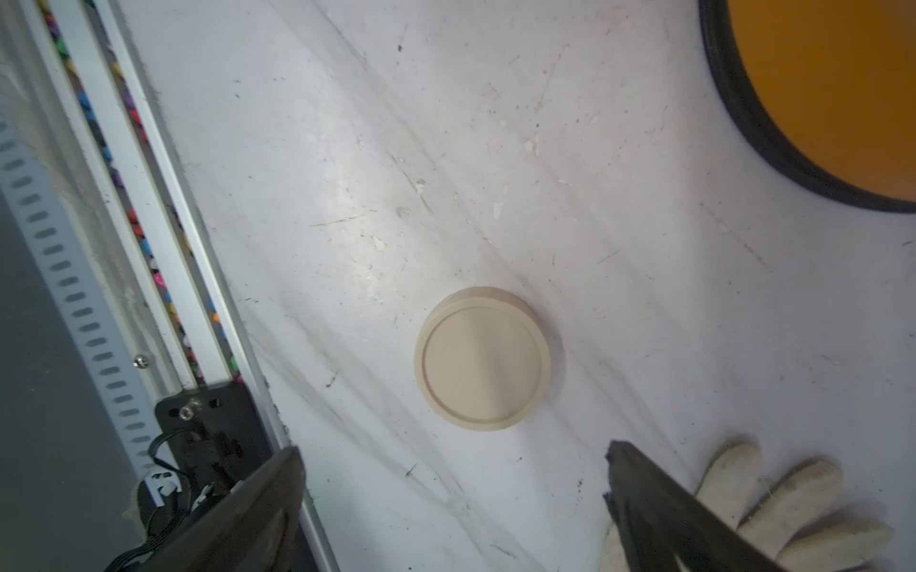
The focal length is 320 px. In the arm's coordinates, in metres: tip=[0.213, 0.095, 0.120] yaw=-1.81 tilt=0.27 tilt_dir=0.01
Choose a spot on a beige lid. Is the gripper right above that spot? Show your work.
Beige lid: at (481, 358)
Going straight down, the gripper lands at: (465, 339)
Gap right in the image ~ 0.010 m
Gap up in the image ~ -0.011 m
Image right, in the arm's axes = (cos(yaw), sin(yaw)) = (cos(-1.81), sin(-1.81)) = (-0.237, -0.972)
Image up, in the arm's axes = (-sin(yaw), cos(yaw)) = (0.972, -0.237)
Move = gap right * image right + gap up * image up = 0.010 * (-0.237, -0.972) + (-0.011) * (0.972, -0.237) = (-0.013, -0.007) m
New position = tip + move = (0.213, 0.095) + (-0.013, -0.007) = (0.200, 0.088) m
Length of the move = sqrt((-0.013)**2 + (-0.007)**2) = 0.015 m
Lined up (within 0.02 m)? 0.015 < 0.02, so yes
